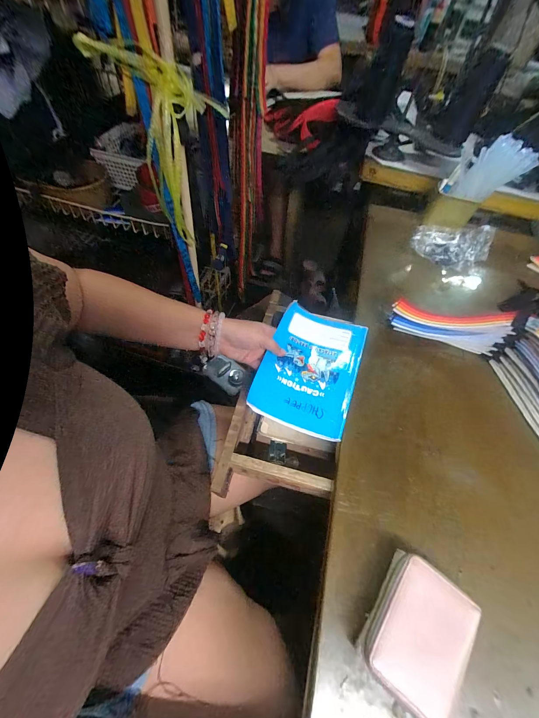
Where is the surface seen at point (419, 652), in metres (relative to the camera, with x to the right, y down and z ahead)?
(0.141, 0.275, 0.255)

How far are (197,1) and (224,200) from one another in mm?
350

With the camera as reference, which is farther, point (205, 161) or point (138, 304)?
point (205, 161)

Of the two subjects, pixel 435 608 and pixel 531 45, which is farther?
pixel 531 45

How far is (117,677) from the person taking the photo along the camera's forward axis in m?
0.328

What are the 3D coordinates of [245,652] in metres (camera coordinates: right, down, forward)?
(-0.034, 0.423, 0.394)

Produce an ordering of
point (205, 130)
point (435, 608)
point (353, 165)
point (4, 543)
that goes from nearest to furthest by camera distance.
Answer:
1. point (4, 543)
2. point (435, 608)
3. point (205, 130)
4. point (353, 165)

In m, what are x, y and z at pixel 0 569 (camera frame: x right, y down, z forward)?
(-0.145, 0.114, 0.147)

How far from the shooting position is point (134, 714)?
34.3 cm

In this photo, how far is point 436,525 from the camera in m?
0.341

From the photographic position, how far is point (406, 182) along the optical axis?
74.5 cm

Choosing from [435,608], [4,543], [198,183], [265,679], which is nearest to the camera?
[4,543]

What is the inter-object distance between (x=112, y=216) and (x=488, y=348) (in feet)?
2.669

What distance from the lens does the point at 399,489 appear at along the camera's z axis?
0.360 metres

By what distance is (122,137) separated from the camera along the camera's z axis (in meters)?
0.724

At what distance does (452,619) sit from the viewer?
0.269 meters

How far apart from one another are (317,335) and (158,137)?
385 mm

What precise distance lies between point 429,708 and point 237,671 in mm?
267

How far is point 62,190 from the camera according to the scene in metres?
0.595

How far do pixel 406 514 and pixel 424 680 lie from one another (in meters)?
0.140

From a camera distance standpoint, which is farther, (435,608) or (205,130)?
(205,130)

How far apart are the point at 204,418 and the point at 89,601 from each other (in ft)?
1.089

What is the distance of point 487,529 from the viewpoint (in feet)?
1.119
